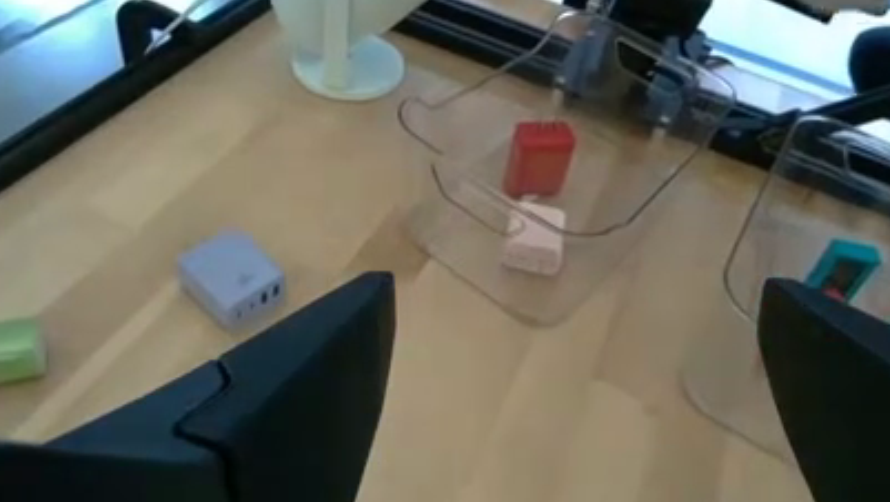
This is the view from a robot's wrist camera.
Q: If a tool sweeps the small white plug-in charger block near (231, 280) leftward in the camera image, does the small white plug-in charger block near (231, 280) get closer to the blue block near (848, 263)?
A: no
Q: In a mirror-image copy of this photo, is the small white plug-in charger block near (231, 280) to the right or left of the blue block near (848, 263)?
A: right
